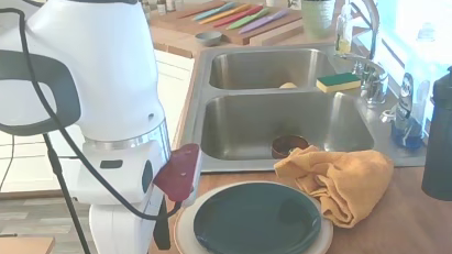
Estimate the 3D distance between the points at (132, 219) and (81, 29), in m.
0.171
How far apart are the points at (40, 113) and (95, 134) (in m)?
0.054
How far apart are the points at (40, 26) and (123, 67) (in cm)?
7.8
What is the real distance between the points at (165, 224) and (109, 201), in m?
0.186
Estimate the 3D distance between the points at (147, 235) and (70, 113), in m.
0.153
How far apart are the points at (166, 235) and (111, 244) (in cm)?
17.8
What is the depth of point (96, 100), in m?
0.385
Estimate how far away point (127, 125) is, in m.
0.400
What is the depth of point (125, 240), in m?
0.400
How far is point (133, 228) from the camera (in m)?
0.395
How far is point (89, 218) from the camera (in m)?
0.400
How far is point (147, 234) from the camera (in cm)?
45.3
